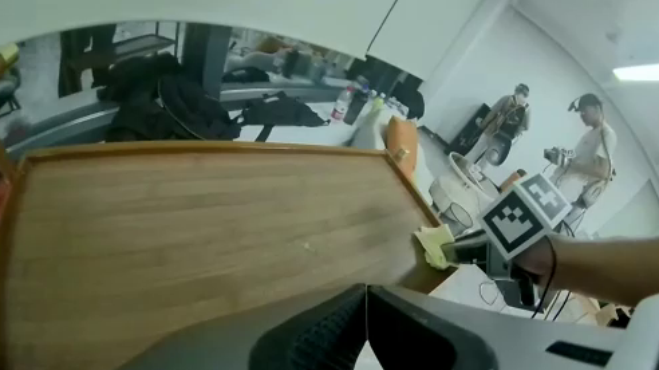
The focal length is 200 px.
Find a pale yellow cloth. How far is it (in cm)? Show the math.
Pixel: (433, 237)
Opposite edges: (430, 228), (448, 267)
Size in the image = √((448 − 430)² + (267 − 228)²) = 43 px
True size ≈ 7.3 cm
Depth = focal length × true size ÷ size in the image = 200 × 7.3 ÷ 43 = 34.0 cm
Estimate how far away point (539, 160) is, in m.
2.725
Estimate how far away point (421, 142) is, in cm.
295.5
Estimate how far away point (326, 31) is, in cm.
72.8
